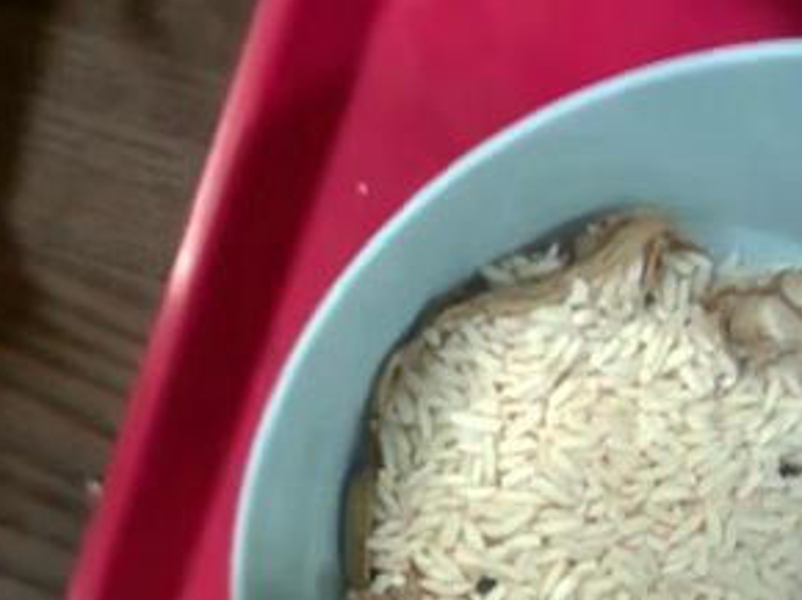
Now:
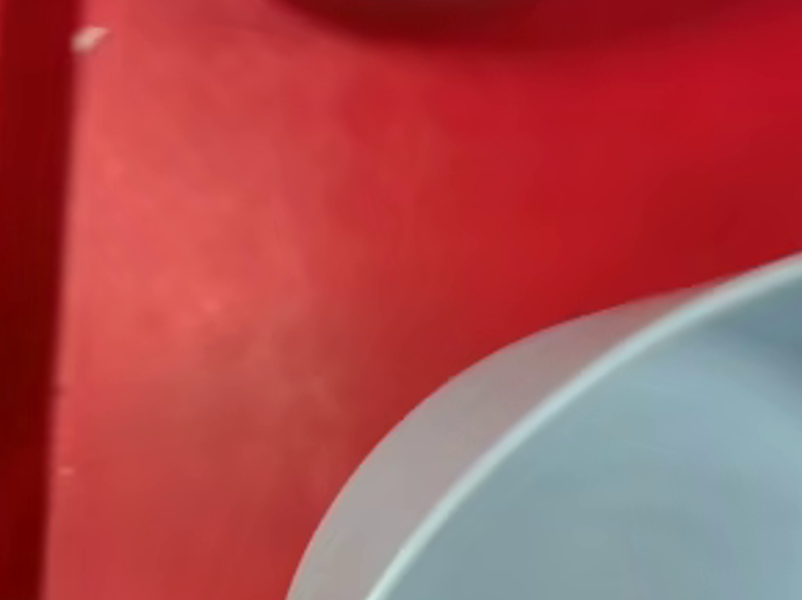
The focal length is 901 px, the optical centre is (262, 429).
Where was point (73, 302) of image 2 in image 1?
[307, 236]
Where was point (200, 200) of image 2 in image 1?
hidden
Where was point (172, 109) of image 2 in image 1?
[514, 32]
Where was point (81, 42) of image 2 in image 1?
out of view
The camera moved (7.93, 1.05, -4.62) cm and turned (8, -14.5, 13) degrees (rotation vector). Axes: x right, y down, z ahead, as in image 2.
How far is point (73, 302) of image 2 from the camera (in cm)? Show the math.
Same point in image 1: (307, 236)
Lens distortion: small
With the camera's turn undone = (307, 236) rotated by (-8, 14.5, -13) degrees = (506, 328)
Parallax in x = 506 − 73 = 433 px
Pixels from centre = 506 − 262 = 244 px
Depth = (focal length × move right − pixels from centre × move ahead) / parallax = (901 × 7.93 − 244 × (-4.62)) / 433 = (7144.93 − (-1127.28)) / 433 = 8272.21 / 433 = 19.1 cm
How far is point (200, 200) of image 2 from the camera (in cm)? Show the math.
Same point in image 1: hidden, so can't triangulate
Estimated depth ≈ 18.0 cm
